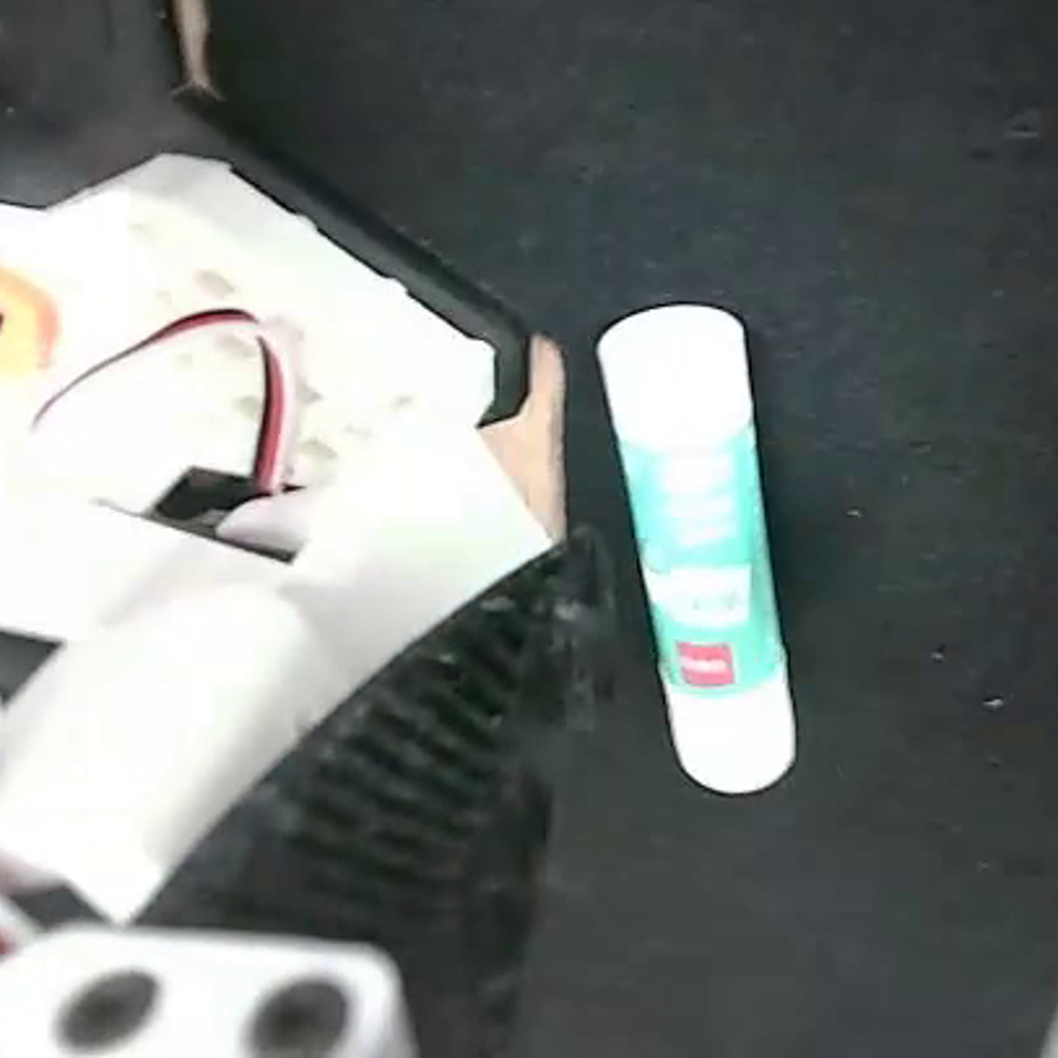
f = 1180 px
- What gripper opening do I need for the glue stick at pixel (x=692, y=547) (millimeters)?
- approximately 20mm
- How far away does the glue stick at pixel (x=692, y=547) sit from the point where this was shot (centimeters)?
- approximately 17.6cm
